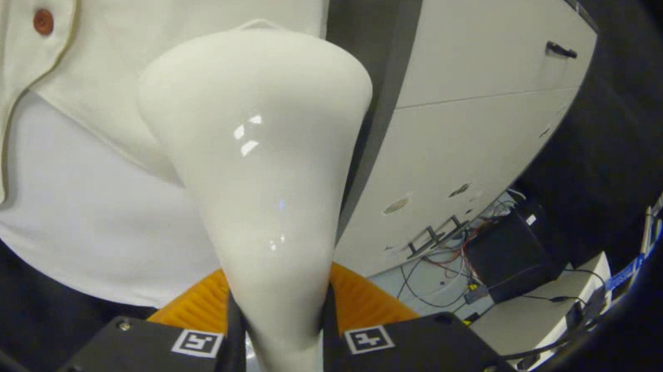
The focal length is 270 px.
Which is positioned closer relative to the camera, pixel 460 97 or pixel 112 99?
pixel 112 99

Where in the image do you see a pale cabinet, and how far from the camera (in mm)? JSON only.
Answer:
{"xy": [479, 94], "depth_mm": 206}

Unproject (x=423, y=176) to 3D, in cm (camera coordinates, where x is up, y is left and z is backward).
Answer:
(1.1, -10.7, -30.3)

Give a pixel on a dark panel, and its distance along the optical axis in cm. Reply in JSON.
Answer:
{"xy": [375, 28], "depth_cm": 12.5}

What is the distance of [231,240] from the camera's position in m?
0.10

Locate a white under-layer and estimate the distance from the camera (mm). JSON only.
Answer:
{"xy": [81, 210], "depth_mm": 142}

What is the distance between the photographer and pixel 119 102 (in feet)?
0.34

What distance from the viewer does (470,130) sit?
25.5 centimetres

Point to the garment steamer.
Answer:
(256,177)

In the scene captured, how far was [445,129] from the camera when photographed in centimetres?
23.3

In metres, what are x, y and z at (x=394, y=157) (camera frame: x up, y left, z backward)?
(0.029, -0.057, -0.239)

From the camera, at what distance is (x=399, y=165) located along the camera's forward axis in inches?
10.04

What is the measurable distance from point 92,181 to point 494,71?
0.33 metres

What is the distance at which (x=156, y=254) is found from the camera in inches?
8.30

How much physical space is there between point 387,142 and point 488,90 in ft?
0.39

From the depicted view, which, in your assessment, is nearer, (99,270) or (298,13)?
(298,13)

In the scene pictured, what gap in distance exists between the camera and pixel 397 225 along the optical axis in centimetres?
43.6

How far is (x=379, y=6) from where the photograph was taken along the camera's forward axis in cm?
11.2

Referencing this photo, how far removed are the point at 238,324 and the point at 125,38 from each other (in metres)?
0.15

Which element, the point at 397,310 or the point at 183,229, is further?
the point at 183,229

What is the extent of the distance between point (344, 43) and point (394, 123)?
0.08 m
